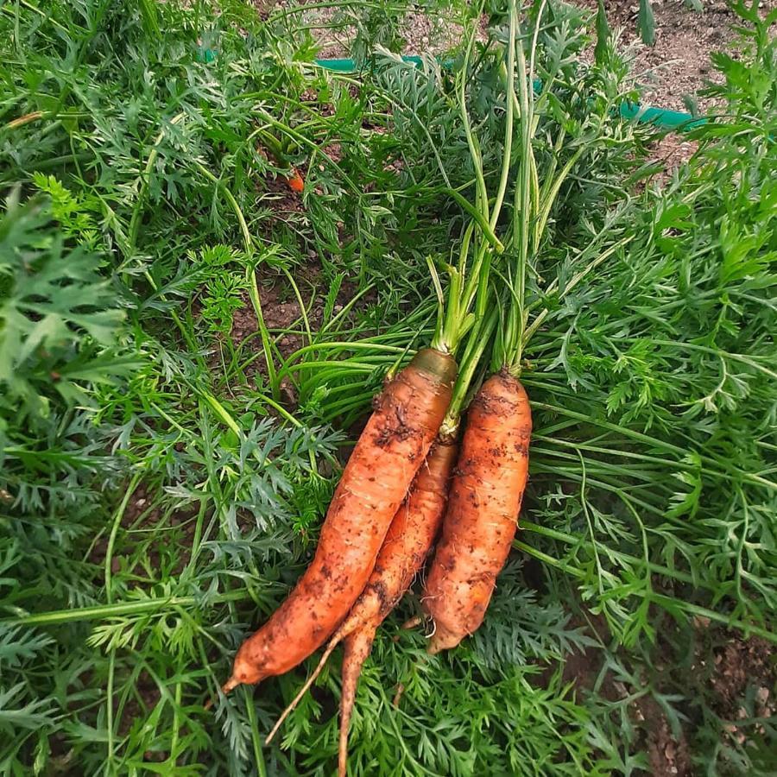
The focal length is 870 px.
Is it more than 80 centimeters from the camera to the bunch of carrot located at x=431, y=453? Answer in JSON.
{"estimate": false}
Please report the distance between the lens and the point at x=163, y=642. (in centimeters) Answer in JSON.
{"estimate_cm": 37.8}
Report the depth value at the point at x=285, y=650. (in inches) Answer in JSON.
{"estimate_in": 15.7}
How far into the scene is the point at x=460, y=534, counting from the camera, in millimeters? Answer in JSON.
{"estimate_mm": 428}
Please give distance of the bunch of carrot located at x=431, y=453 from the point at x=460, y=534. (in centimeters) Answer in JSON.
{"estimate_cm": 4.5}
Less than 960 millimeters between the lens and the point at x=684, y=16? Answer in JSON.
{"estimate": true}
